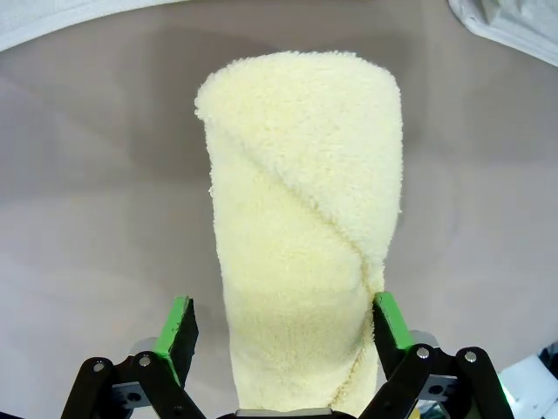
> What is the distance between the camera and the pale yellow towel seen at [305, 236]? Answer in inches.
It's roughly 4.2 in from the lens.
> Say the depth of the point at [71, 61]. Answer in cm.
I'd estimate 12.6 cm.
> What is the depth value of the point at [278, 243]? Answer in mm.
About 107 mm from the camera.
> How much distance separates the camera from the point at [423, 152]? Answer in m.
It's 0.167 m away.
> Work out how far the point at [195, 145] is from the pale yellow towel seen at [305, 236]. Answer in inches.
The distance is about 3.1 in.
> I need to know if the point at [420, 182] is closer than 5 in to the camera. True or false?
false
